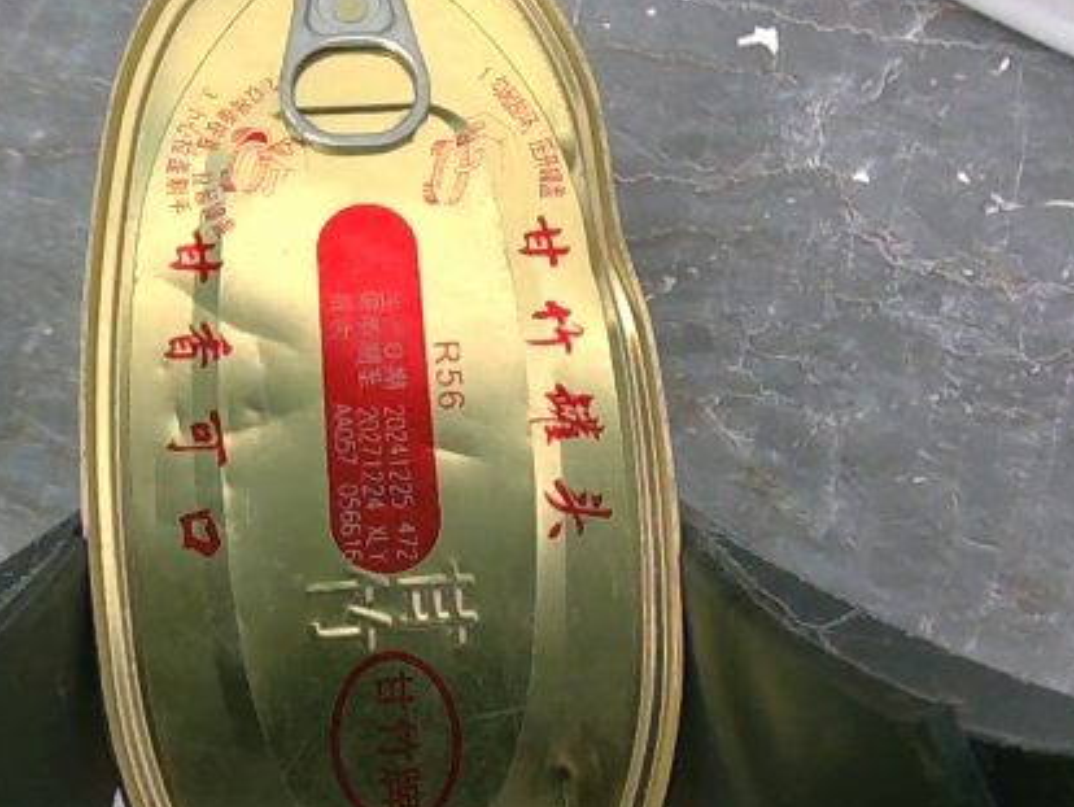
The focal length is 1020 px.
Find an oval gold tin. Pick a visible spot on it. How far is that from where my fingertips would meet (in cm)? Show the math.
Where the fingertips would meet: pixel (389, 522), depth ≈ 14.9 cm
Oval gold tin: pixel (377, 429), depth ≈ 12.8 cm
Ahead = object depth - fingertip depth = 12.8 - 14.9 = -2.1 cm
Right of the fingertips ≈ -0.1 cm
Down from the fingertips ≈ -1.4 cm
Distance = sqrt(ahead^2 + right^2 + down^2) = sqrt((-2.1)^2 + (-0.1)^2 + (-1.4)^2) = 2.5 cm
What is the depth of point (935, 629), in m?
0.263
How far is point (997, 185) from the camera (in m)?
0.268
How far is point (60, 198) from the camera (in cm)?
29.1
